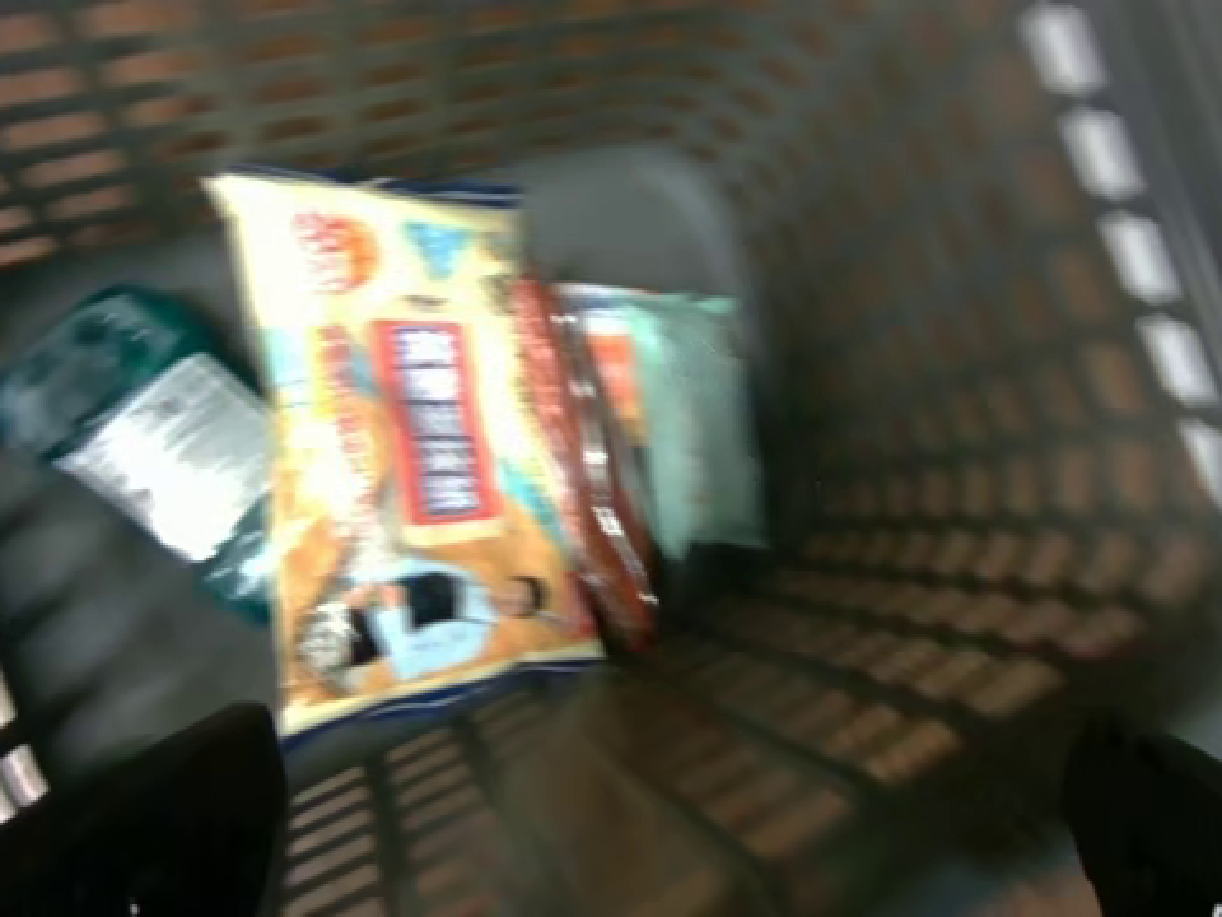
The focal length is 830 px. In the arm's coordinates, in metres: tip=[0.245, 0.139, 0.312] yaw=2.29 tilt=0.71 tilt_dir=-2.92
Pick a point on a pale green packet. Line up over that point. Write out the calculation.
Pale green packet: pixel (701, 419)
Going straight down, the gripper lands at: (426, 638)
Error right in the image ≈ 0.124 m
Error up in the image ≈ 0.099 m
Image right, in the arm's axes = (cos(yaw), sin(yaw)) = (cos(2.29), sin(2.29)) = (-0.659, 0.752)
Image up, in the arm's axes = (-sin(yaw), cos(yaw)) = (-0.752, -0.659)
Move = error right × image right + error up × image up = 0.124 × (-0.659, 0.752) + 0.099 × (-0.752, -0.659) = (-0.156, 0.028) m
Target = tip + move = (0.245, 0.139) + (-0.156, 0.028) = (0.089, 0.167) m
Distance to move = √((-0.156)² + 0.028²) = 0.158 m
Lined up before the move (within 0.02 m)? 0.158 ≥ 0.02, so no
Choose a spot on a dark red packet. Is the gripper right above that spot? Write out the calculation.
Dark red packet: pixel (609, 520)
Going straight down, the gripper lands at: (426, 638)
Error right in the image ≈ 0.077 m
Error up in the image ≈ 0.048 m
Image right, in the arm's axes = (cos(yaw), sin(yaw)) = (cos(2.29), sin(2.29)) = (-0.659, 0.752)
Image up, in the arm's axes = (-sin(yaw), cos(yaw)) = (-0.752, -0.659)
Move = error right × image right + error up × image up = 0.077 × (-0.659, 0.752) + 0.048 × (-0.752, -0.659) = (-0.087, 0.026) m
Target = tip + move = (0.245, 0.139) + (-0.087, 0.026) = (0.158, 0.165) m
Distance to move = √((-0.087)² + 0.026²) = 0.091 m
Lined up (within 0.02 m)? 0.091 ≥ 0.02, so no
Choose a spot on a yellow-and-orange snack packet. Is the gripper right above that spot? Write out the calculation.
Yellow-and-orange snack packet: pixel (413, 447)
Going straight down, the gripper lands at: (426, 638)
Error right in the image ≈ -0.007 m
Error up in the image ≈ 0.073 m
Image right, in the arm's axes = (cos(yaw), sin(yaw)) = (cos(2.29), sin(2.29)) = (-0.659, 0.752)
Image up, in the arm's axes = (-sin(yaw), cos(yaw)) = (-0.752, -0.659)
Move = error right × image right + error up × image up = -0.007 × (-0.659, 0.752) + 0.073 × (-0.752, -0.659) = (-0.050, -0.053) m
Target = tip + move = (0.245, 0.139) + (-0.050, -0.053) = (0.195, 0.086) m
Distance to move = √((-0.050)² + (-0.053)²) = 0.073 m
Lined up (within 0.02 m)? 0.073 ≥ 0.02, so no
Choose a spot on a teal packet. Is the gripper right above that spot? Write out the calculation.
Teal packet: pixel (115, 419)
Going straight down, the gripper lands at: (426, 638)
Error right in the image ≈ -0.114 m
Error up in the image ≈ 0.080 m
Image right, in the arm's axes = (cos(yaw), sin(yaw)) = (cos(2.29), sin(2.29)) = (-0.659, 0.752)
Image up, in the arm's axes = (-sin(yaw), cos(yaw)) = (-0.752, -0.659)
Move = error right × image right + error up × image up = -0.114 × (-0.659, 0.752) + 0.080 × (-0.752, -0.659) = (0.015, -0.138) m
Target = tip + move = (0.245, 0.139) + (0.015, -0.138) = (0.260, 0.001) m
Distance to move = √(0.015² + (-0.138)²) = 0.139 m
Lined up (within 0.02 m)? 0.139 ≥ 0.02, so no
